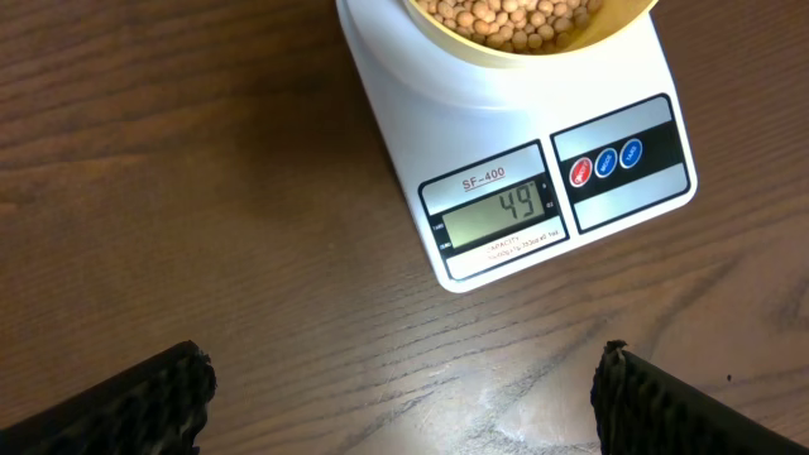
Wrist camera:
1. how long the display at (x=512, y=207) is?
around 5.1 cm
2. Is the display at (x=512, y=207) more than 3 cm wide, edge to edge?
no
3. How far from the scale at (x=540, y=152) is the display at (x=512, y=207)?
around 3.2 cm
